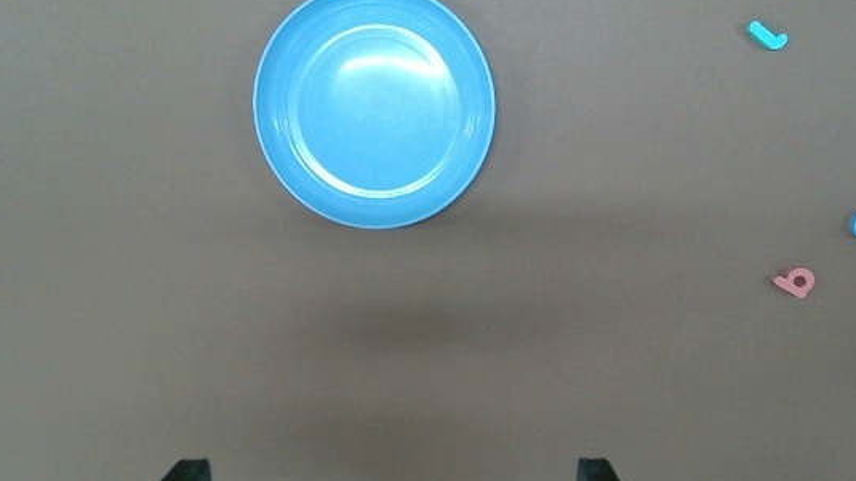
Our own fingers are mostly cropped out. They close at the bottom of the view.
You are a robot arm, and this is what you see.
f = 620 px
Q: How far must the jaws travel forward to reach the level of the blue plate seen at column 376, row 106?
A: 371 millimetres.
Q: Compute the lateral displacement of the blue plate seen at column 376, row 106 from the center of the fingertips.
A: 40 millimetres to the left.
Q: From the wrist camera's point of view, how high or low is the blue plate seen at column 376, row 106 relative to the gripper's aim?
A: 142 millimetres up.
